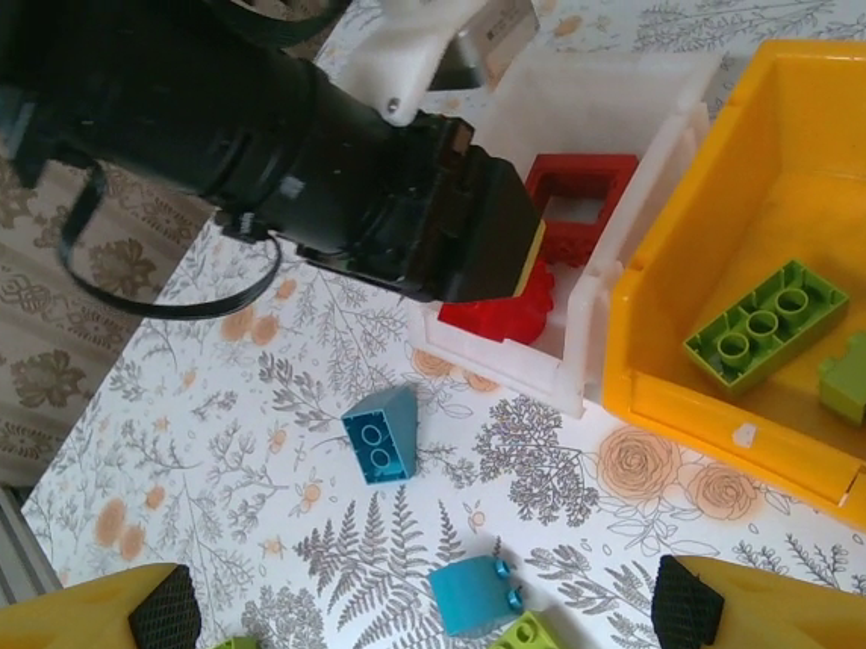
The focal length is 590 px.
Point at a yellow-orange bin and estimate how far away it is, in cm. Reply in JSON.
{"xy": [792, 180], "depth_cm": 31.1}
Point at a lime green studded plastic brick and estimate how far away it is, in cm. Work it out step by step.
Pixel: (859, 381)
Opposite edges: (858, 333), (858, 424)
Size in pixels = 424 - 333 = 91 px
Real size ≈ 3.8 cm
Depth = focal length * real size / size in pixels = 590 * 3.8 / 91 = 24.6 cm
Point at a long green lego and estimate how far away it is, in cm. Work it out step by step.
Pixel: (795, 306)
Opposite edges: (707, 374), (827, 282)
Size in pixels = sqrt((827 - 707)^2 + (374 - 282)^2) = 151 px
Real size ≈ 6.6 cm
Depth = focal length * real size / size in pixels = 590 * 6.6 / 151 = 25.8 cm
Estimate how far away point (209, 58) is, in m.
0.162
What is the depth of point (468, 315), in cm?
33.0
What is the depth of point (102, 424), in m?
0.568
